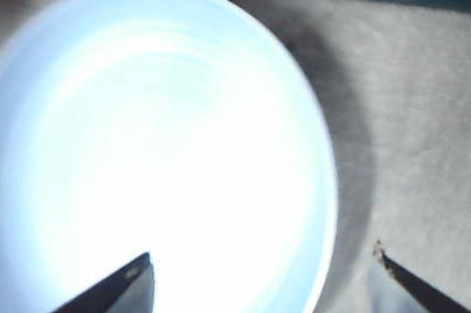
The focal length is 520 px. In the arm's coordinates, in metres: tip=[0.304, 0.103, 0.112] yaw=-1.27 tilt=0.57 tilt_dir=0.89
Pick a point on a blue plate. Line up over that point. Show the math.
Blue plate: pixel (143, 180)
Where the gripper would land: (332, 247)
Offset right in the picture ~ -0.100 m
Offset up in the picture ~ 0.030 m
Picture right, in the arm's axes = (cos(yaw), sin(yaw)) = (cos(-1.27), sin(-1.27)) = (0.296, -0.955)
Picture up, in the arm's axes = (-sin(yaw), cos(yaw)) = (0.955, 0.296)
Move = offset right * picture right + offset up * picture up = -0.100 * (0.296, -0.955) + 0.030 * (0.955, 0.296) = (-0.001, 0.104) m
Goal = tip + move = (0.304, 0.103) + (-0.001, 0.104) = (0.303, 0.207) m
Length of the move = sqrt((-0.001)**2 + 0.104**2) = 0.104 m
Already lined up (within 0.02 m)? 0.104 >= 0.02, so no
